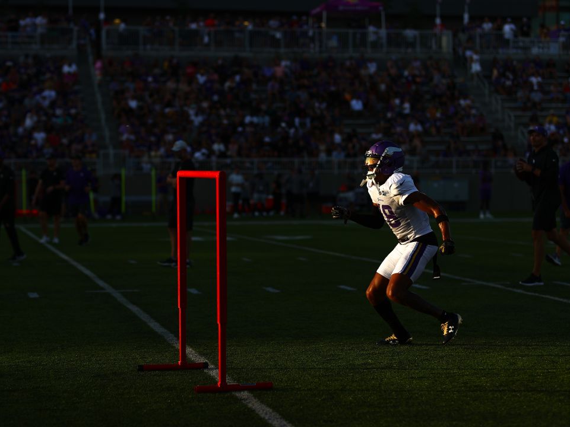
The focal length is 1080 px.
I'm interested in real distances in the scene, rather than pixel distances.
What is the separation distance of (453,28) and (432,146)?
72.3 ft

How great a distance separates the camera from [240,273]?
15535mm

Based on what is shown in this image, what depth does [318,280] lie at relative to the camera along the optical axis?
14.6 metres

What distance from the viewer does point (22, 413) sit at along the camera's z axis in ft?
21.3

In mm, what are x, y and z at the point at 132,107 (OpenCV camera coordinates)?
(-5789, -4014, 40608)

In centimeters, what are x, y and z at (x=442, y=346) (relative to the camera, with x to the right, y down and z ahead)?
(130, 109, 891)

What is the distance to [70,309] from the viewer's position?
11.5m

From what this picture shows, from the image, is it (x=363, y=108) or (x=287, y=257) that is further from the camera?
(x=363, y=108)

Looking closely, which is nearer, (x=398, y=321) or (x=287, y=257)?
(x=398, y=321)

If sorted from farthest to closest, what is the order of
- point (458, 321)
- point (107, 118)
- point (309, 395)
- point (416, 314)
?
point (107, 118)
point (416, 314)
point (458, 321)
point (309, 395)

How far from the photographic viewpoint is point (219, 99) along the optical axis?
42.5 metres

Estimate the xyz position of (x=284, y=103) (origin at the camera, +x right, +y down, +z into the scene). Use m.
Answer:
(-0.04, -4.44, 43.36)

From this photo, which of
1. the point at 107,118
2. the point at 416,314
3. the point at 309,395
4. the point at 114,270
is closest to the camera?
the point at 309,395

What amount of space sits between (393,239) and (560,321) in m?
12.6

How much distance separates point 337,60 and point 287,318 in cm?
3789

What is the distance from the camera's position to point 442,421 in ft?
20.3

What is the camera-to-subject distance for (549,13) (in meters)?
68.2

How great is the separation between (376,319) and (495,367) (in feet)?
9.00

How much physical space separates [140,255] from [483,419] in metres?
13.2

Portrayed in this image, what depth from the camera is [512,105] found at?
151 feet

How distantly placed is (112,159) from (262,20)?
19.1 metres

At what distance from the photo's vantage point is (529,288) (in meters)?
13.2

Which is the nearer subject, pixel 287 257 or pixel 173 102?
pixel 287 257
